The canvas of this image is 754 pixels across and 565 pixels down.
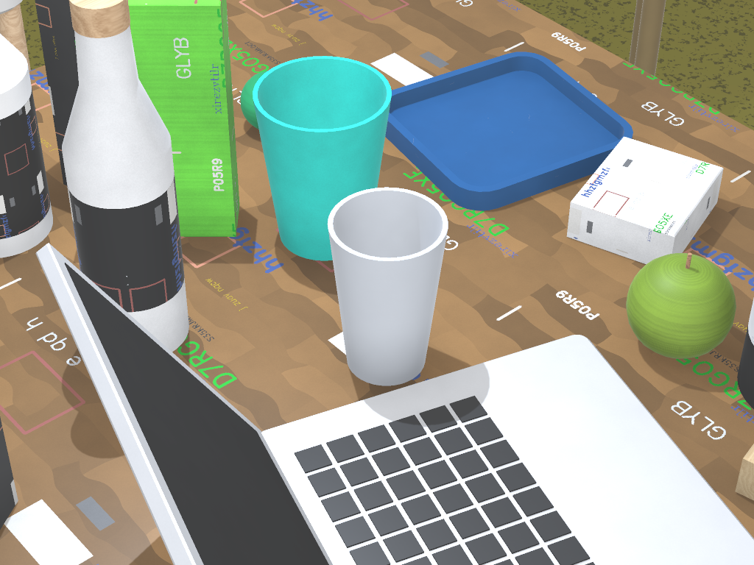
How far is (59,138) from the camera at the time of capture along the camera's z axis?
1022 millimetres

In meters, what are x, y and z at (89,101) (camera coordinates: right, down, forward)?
(-0.153, -0.096, 0.812)

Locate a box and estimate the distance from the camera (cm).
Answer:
(644,201), 98.7 cm

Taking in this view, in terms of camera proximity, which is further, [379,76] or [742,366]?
[379,76]

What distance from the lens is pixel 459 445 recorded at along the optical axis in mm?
844

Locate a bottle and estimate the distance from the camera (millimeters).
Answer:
(123, 177), 826 millimeters

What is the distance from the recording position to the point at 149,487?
0.601 metres

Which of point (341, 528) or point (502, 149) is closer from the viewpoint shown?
point (341, 528)

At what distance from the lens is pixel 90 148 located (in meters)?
0.820

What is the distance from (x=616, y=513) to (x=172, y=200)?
300 mm

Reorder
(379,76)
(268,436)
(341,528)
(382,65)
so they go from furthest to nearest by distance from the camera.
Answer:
(382,65), (379,76), (268,436), (341,528)

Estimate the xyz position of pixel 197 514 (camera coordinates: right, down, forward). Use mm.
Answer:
(-72, 94, 617)

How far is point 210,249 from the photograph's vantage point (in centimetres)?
99.5

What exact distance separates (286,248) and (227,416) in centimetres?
21.7

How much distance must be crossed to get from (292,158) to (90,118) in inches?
6.02

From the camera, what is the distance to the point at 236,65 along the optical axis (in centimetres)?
116.7

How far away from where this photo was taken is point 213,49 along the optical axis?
2.996ft

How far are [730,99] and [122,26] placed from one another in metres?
1.777

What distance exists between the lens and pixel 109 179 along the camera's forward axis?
0.825 m
